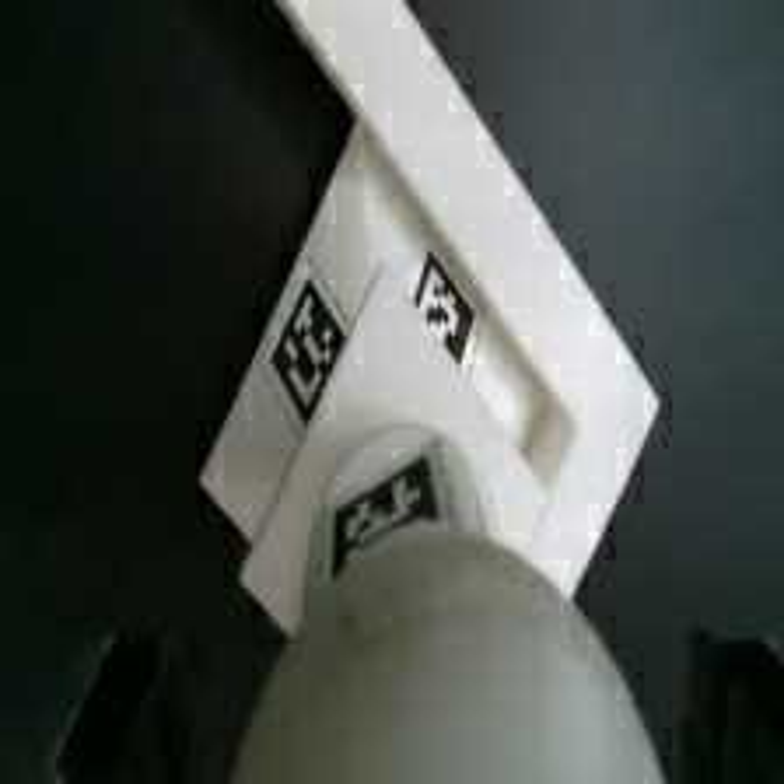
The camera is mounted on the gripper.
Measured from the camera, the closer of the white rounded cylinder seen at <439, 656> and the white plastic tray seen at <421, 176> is the white rounded cylinder.
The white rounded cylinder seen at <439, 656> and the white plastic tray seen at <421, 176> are 113 millimetres apart.
